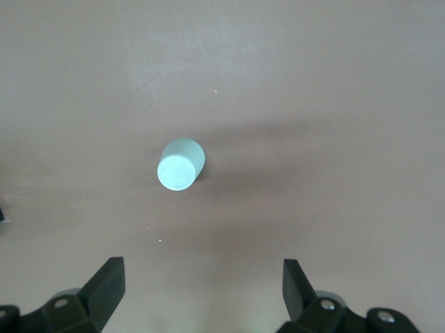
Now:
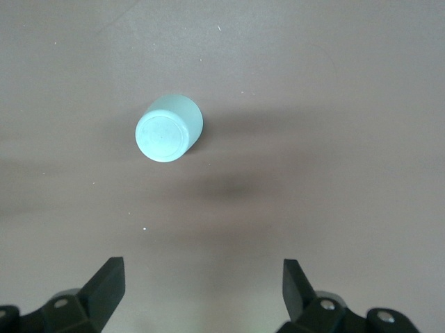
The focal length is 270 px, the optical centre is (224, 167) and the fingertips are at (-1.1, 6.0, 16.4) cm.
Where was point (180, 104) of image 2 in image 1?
[188, 147]
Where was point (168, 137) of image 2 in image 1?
[181, 173]
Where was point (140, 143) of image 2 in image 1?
[161, 177]
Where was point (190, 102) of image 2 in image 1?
[195, 144]
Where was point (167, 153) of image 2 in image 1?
[180, 184]
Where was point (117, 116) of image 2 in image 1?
[141, 155]
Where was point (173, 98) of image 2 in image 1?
[183, 142]
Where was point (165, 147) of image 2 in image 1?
[178, 180]
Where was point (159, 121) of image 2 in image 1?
[174, 162]
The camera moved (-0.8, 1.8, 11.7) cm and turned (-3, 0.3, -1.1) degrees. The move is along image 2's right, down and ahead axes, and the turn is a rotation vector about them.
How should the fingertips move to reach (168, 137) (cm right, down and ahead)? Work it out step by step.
Same point in image 1: (181, 173)
Lens distortion: small
Without the rotation = (181, 173) rotated by (3, -0.3, 1.1) degrees = (180, 158)
Parallax in y = 158 − 137 = 21 px
Pixels from centre = 158 − 167 = -9 px
Depth = (focal length × move down − pixels from centre × move ahead) ÷ parallax = (270 × 1.8 − (-9) × 11.7) ÷ 21 = (486 − (-105.3)) ÷ 21 = 591.3 ÷ 21 = 28.2 cm
Right of the camera = (x − centre x) × depth ÷ focal length = (168 − 224) × 28.2 ÷ 270 = -5.8 cm
Down from the camera = (y − centre y) × depth ÷ focal length = (137 − 167) × 28.2 ÷ 270 = -3.1 cm
From the fingertips = (right, down, depth) − fingertips = (-5.8, -3.1, 28.2) − (-1.1, 6.0, 16.4) = (-4.7, -9.1, 11.8) cm
If I closed now, would that point be between the fingertips? no
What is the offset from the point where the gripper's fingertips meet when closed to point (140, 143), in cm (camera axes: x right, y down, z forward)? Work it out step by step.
Same point in image 1: (161, 177)
Lens distortion: small
Without the rotation = (161, 177) rotated by (3, -0.3, 1.1) degrees = (159, 162)
Parallax in x = 159 − 140 = 19 px
Pixels from centre = 159 − 224 = -65 px
Depth = (focal length × move right − pixels from centre × move ahead) ÷ parallax = (270 × (-0.8) − (-65) × 11.7) ÷ 19 = (-216 − (-760.5)) ÷ 19 = 544.5 ÷ 19 = 28.7 cm
Right of the camera = (x − centre x) × depth ÷ focal length = (140 − 224) × 28.7 ÷ 270 = -8.9 cm
Down from the camera = (y − centre y) × depth ÷ focal length = (143 − 167) × 28.7 ÷ 270 = -2.6 cm
From the fingertips = (right, down, depth) − fingertips = (-8.9, -2.6, 28.7) − (-1.1, 6.0, 16.4) = (-7.8, -8.6, 12.3) cm
If I closed now, would that point be between the fingertips? no
